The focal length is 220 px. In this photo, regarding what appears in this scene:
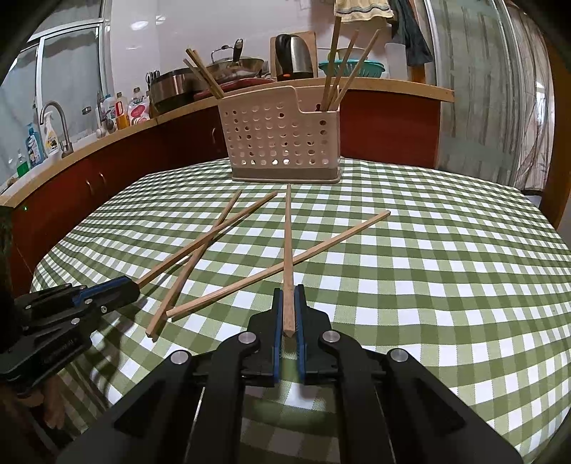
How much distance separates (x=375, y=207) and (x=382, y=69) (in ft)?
2.69

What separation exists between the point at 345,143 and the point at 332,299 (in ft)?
1.93

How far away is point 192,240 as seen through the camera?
22.5 centimetres

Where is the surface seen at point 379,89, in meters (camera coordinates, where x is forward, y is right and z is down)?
(0.451, 0.251, -0.412)

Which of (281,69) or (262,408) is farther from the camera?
(281,69)

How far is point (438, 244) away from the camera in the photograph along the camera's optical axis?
17.5 cm

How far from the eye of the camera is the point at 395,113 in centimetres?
49.2

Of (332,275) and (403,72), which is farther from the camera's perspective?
(403,72)

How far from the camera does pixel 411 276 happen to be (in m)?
0.15

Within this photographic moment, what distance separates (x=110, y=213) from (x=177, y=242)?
0.938 ft

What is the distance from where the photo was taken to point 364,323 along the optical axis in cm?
12.5

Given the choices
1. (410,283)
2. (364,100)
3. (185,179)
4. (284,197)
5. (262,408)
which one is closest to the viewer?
(262,408)

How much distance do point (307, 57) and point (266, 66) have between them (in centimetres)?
46.7

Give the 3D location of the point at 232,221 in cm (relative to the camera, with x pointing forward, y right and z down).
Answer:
(23.7, -6.0, -2.2)

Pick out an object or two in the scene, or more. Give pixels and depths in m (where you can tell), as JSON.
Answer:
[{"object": "chopstick", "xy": [287, 243], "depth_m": 0.187}, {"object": "kitchen counter", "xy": [107, 143]}]

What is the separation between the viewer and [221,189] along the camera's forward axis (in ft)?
1.10

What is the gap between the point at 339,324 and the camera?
0.13m

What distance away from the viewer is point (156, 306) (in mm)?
153
